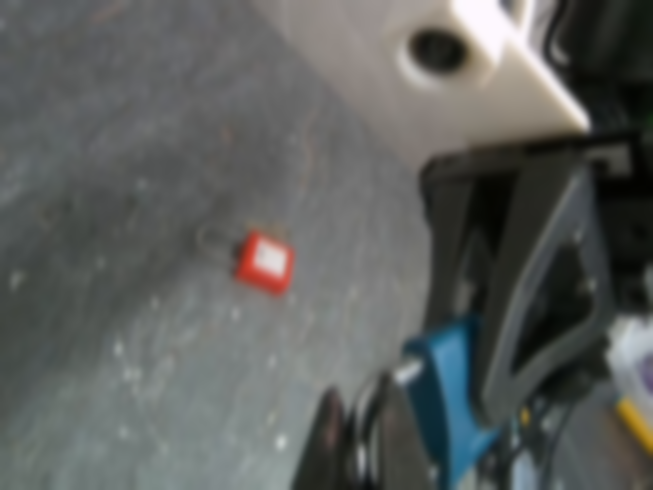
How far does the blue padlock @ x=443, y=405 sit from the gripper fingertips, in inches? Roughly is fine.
1in
